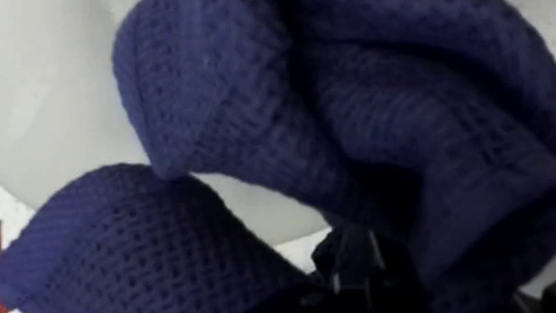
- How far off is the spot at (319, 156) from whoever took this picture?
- It's roughly 12.4cm from the lens.
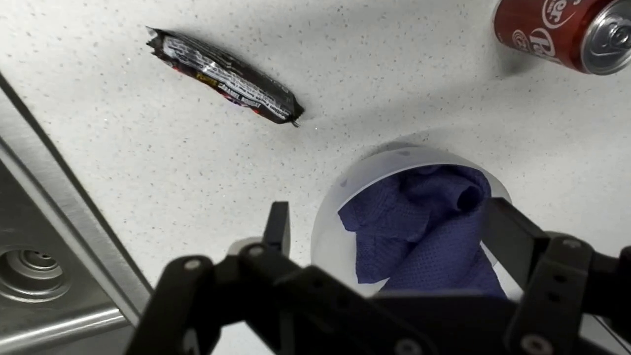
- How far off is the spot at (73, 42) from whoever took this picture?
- It's roughly 27.7cm from the lens.
